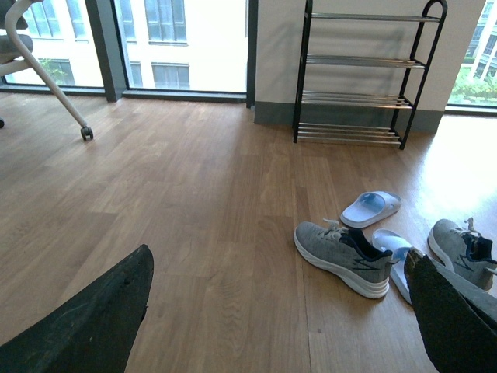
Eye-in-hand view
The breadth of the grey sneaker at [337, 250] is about 11.7 cm.
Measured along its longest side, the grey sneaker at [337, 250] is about 24.8 cm.
